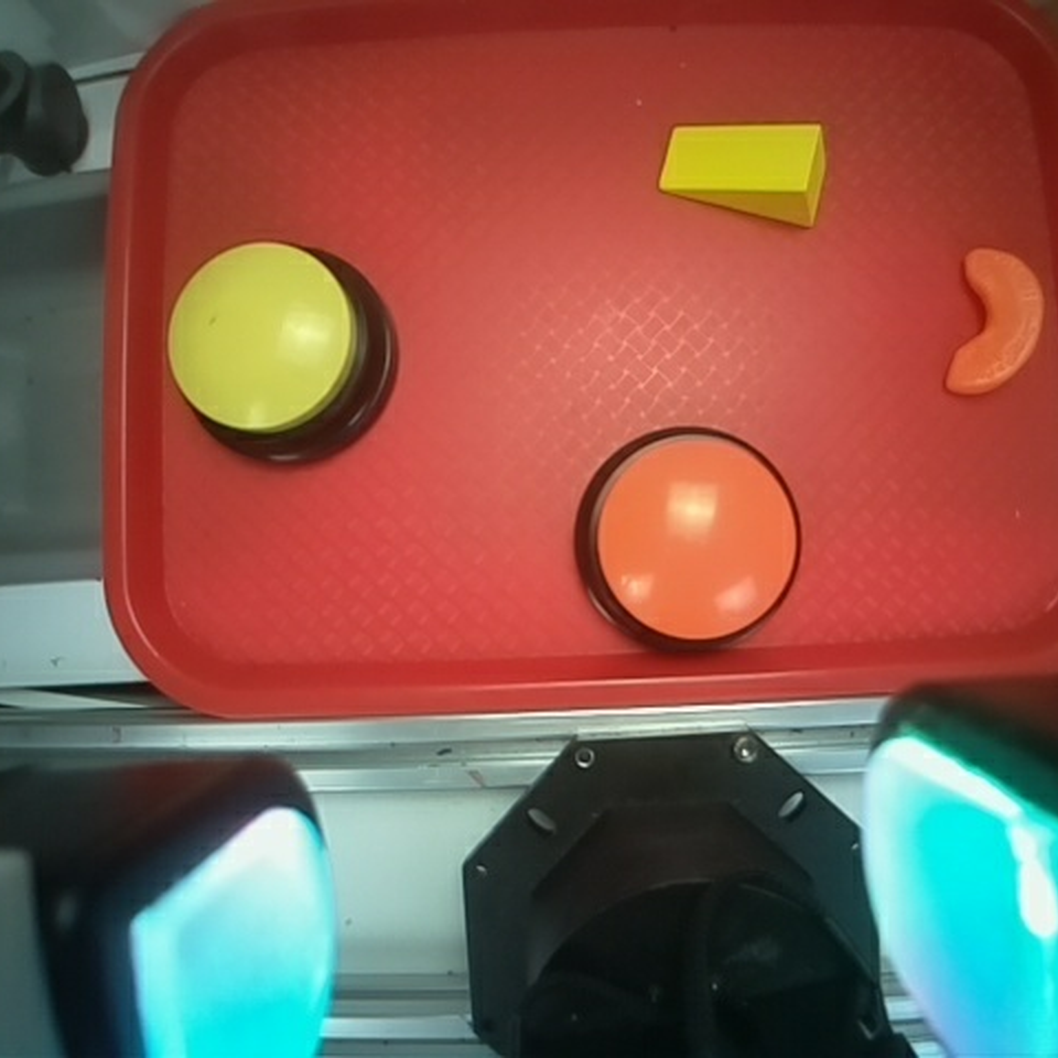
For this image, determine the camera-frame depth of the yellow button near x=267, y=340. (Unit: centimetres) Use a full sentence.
From the lens, the yellow button near x=267, y=340 is about 25.5 cm away.

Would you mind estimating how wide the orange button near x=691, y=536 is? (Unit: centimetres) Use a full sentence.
A gripper closing on the orange button near x=691, y=536 needs an opening of about 7.9 cm.

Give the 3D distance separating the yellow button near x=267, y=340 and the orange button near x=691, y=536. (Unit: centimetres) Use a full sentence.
The yellow button near x=267, y=340 and the orange button near x=691, y=536 sit about 16.6 cm from each other.

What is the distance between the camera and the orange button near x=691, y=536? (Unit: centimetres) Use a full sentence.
The orange button near x=691, y=536 is at a depth of 25.5 cm.

